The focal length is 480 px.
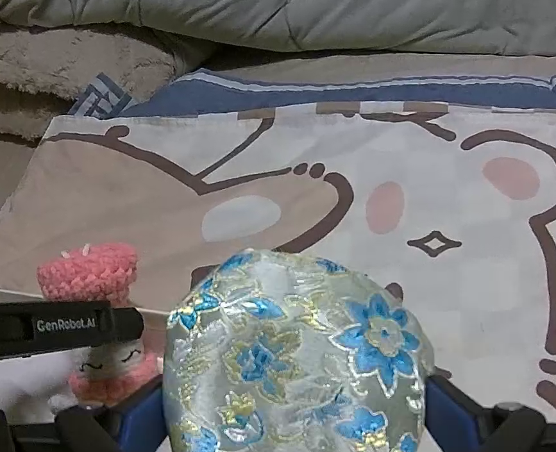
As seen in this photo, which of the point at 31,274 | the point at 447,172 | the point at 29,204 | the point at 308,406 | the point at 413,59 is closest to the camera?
the point at 308,406

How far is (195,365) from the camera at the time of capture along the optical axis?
0.381 ft

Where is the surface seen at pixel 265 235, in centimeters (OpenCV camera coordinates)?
(-0.9, 0.7, 35.9)

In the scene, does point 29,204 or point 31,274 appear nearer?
point 31,274

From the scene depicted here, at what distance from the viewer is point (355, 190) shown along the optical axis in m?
0.36

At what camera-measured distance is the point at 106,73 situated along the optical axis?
55.5 centimetres

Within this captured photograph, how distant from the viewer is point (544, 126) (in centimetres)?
36.3

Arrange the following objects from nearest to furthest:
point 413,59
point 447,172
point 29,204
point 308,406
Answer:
point 308,406 → point 447,172 → point 29,204 → point 413,59

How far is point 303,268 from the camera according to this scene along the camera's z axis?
0.13m

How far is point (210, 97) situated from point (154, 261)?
202 millimetres

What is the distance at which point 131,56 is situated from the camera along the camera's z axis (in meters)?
0.58

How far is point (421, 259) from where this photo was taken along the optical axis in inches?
12.19

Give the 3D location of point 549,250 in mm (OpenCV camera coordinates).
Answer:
(186, 14, 290)

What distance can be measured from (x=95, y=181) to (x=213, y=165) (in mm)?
120

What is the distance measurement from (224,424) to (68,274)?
0.17 m

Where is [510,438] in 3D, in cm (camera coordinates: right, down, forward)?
(4.2, 3.8, 7.3)

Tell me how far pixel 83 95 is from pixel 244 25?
21.3 centimetres

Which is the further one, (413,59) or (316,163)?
(413,59)

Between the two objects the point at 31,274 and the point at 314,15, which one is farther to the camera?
the point at 314,15

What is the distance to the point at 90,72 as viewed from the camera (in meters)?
0.55

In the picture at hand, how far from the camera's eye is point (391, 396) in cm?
11.1

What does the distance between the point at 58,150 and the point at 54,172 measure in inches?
1.20

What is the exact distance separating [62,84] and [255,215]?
0.35 metres
